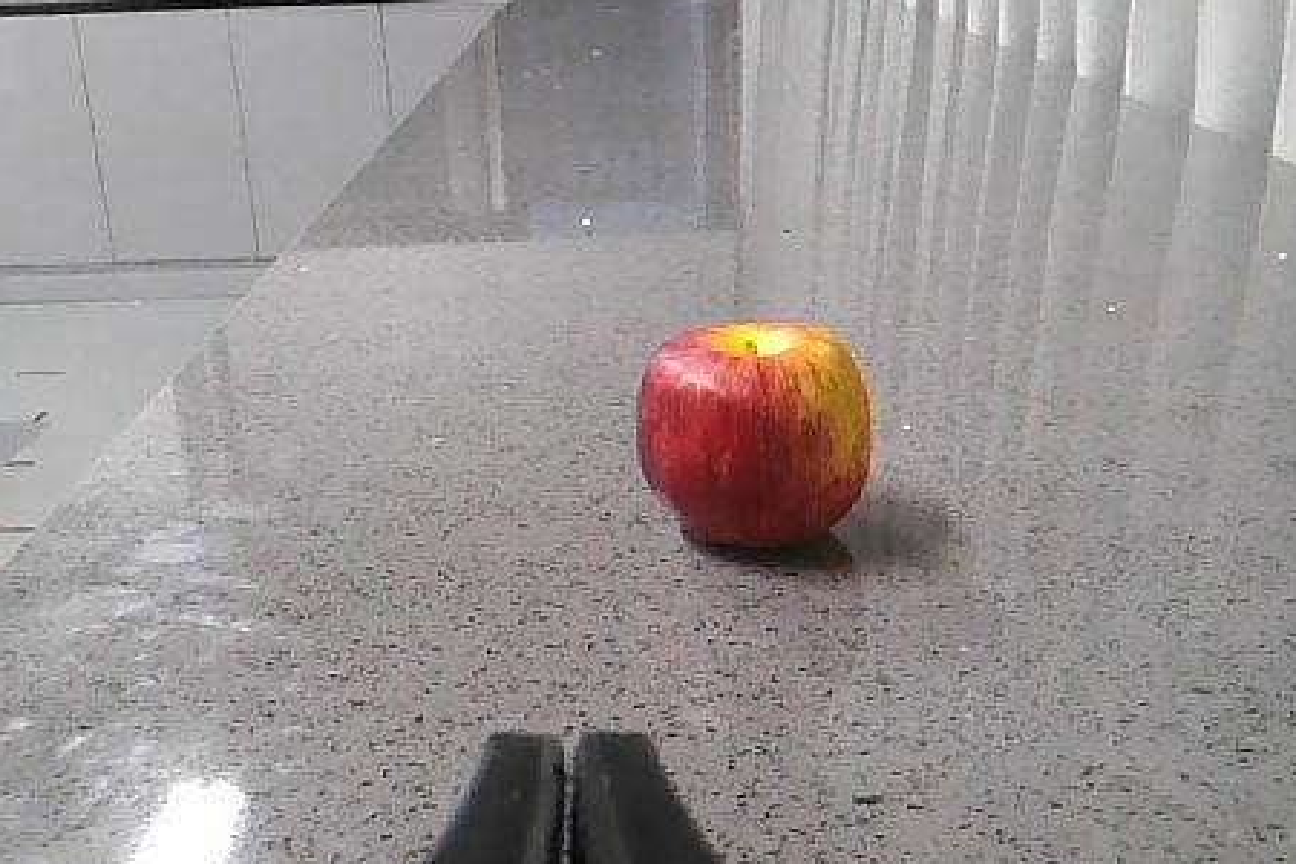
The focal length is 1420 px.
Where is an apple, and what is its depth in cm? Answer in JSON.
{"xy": [756, 419], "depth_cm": 41.0}
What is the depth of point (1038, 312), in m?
0.67
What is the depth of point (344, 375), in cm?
63.0
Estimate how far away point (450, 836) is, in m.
0.10
